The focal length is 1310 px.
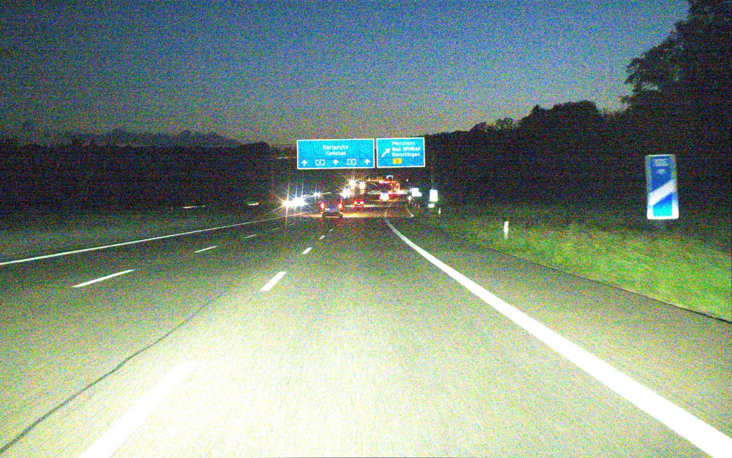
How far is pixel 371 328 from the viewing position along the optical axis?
16.4m

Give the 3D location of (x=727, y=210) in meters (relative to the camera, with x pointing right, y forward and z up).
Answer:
(9.74, 34.99, 0.37)

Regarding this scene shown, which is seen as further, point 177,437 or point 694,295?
point 694,295

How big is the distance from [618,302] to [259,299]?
583 cm

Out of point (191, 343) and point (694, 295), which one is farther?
point (694, 295)

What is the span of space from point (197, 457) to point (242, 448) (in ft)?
1.38

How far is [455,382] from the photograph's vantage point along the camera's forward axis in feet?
37.4

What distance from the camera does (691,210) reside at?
37.0m

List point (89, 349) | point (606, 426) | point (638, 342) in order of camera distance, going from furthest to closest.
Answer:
1. point (638, 342)
2. point (89, 349)
3. point (606, 426)

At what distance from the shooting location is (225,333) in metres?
15.6

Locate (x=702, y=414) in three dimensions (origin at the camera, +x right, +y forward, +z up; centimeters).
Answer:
(254, 979, -142)

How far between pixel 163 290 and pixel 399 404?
1360 cm

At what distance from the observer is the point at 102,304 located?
19.6 metres

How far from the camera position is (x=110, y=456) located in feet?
26.0

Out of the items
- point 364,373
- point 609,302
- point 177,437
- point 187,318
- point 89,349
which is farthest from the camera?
point 609,302

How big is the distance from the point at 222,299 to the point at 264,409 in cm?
1139

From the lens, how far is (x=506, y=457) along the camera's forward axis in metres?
7.99

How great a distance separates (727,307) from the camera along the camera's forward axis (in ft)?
63.7

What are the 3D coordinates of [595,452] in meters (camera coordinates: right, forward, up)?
(1.46, 8.20, -1.42)

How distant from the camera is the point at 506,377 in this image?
11.9 m

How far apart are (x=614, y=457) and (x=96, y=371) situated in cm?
557

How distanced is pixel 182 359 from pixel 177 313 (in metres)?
5.51

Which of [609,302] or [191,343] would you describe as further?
[609,302]
